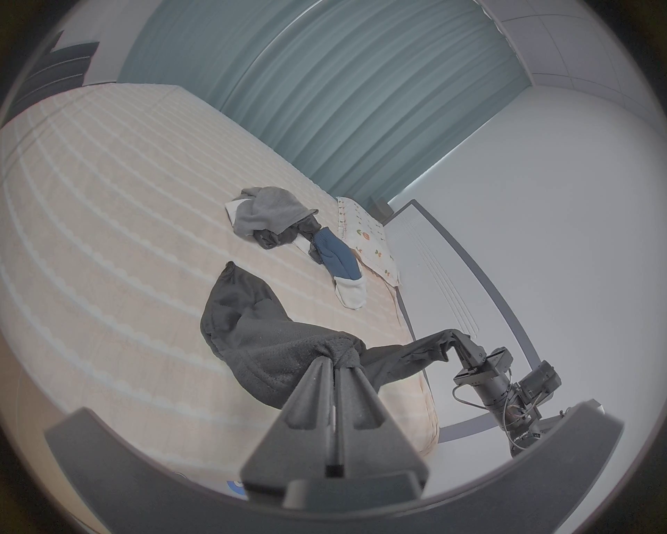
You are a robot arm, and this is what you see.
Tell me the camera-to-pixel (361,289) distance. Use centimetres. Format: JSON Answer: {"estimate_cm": 57.2}
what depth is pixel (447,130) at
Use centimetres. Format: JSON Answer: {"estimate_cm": 119.8}
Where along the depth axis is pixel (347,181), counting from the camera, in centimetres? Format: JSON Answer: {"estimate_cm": 157.1}
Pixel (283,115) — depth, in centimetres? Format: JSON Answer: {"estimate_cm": 113.6}
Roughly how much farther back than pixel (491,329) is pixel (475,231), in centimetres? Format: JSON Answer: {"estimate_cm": 27.6}
